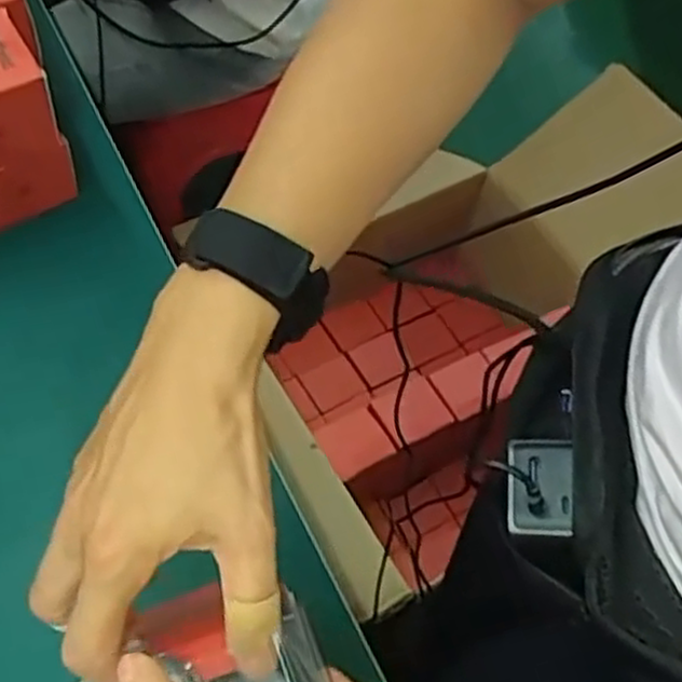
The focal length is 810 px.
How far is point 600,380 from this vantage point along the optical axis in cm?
41.9

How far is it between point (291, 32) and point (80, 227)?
0.45 metres

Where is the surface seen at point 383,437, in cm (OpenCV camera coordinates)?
(5.2, 12.1, 102.0)

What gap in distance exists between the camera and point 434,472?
103.5cm

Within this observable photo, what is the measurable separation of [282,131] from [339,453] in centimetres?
70.0

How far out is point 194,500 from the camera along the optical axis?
0.29 metres

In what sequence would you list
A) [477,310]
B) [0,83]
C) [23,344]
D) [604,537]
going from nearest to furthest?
[604,537] → [0,83] → [23,344] → [477,310]

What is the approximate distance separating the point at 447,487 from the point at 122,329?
1.719 feet

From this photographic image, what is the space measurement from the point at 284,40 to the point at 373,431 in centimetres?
50.0

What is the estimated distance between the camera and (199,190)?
1.21 meters

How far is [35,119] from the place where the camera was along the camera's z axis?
58.4cm

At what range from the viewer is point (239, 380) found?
0.30m

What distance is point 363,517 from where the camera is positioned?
0.95 meters

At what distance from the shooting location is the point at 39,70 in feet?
1.81

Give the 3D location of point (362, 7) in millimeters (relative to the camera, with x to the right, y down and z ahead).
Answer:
(8, -135, 328)

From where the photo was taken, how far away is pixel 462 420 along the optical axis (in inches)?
40.94

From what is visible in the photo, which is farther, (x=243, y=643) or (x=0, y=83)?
(x=0, y=83)

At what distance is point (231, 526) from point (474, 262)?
1.06 metres

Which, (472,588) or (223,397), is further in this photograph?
(472,588)

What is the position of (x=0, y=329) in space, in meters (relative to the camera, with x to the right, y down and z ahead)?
(-0.280, -0.009, 0.640)

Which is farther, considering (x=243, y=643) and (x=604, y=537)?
(x=604, y=537)

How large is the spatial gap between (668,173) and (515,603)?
31.27 inches

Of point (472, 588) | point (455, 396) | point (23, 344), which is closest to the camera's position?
point (23, 344)
